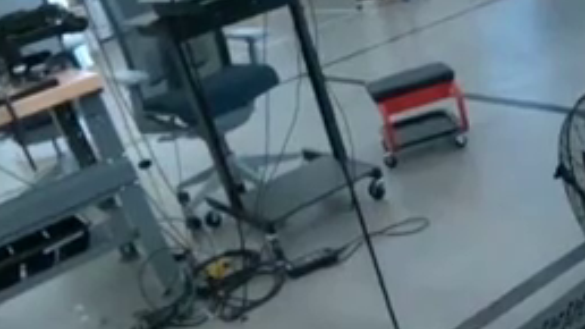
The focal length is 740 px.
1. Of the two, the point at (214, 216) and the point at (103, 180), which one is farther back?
point at (214, 216)
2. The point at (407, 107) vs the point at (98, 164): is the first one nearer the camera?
no
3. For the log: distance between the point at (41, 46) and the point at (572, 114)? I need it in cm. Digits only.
184
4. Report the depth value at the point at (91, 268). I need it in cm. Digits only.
333
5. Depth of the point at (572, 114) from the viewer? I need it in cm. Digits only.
188
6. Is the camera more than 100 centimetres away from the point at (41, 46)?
yes
